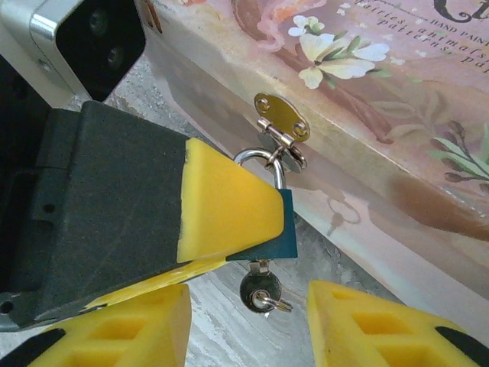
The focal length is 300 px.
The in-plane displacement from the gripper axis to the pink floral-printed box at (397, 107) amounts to 5cm to the right and 5cm up.
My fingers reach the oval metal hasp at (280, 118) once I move 1cm to the right, 5cm up and 4cm forward.
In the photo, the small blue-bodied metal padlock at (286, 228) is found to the right of the gripper.
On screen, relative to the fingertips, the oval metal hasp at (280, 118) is higher.
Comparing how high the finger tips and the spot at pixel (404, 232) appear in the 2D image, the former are lower.
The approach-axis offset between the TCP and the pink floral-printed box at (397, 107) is 2cm.
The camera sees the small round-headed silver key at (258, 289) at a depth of 10cm.
